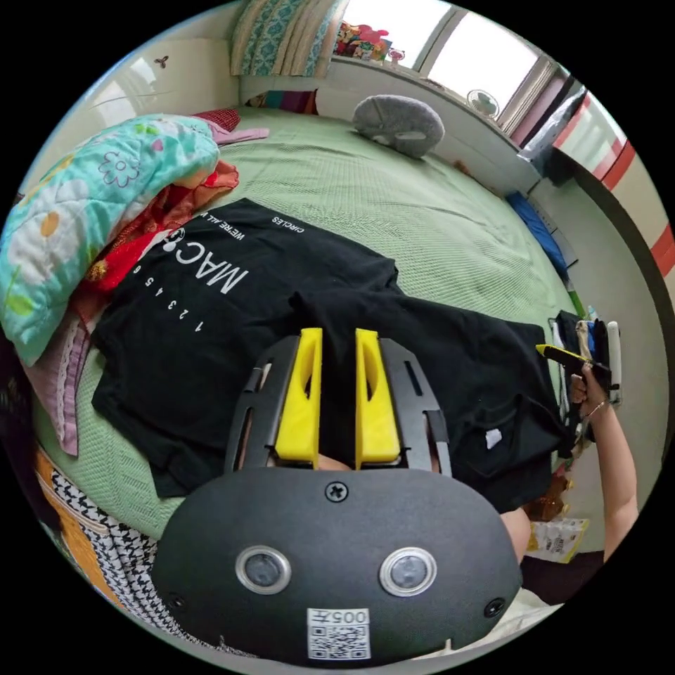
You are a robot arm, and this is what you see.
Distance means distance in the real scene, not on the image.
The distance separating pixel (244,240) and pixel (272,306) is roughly 12.5 centimeters.
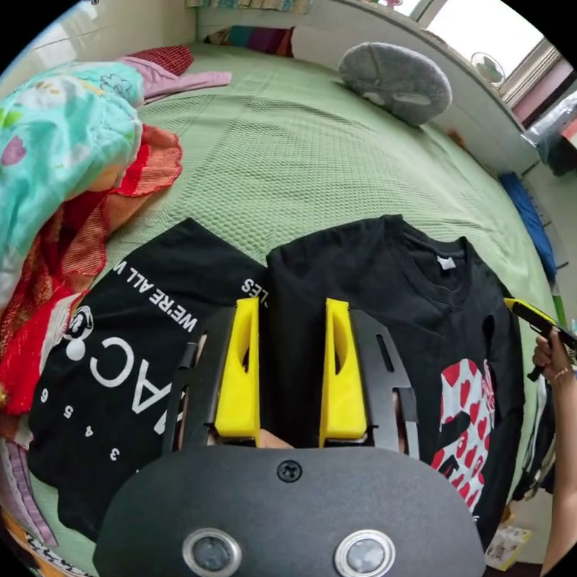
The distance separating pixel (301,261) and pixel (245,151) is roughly 20.5 centimeters.
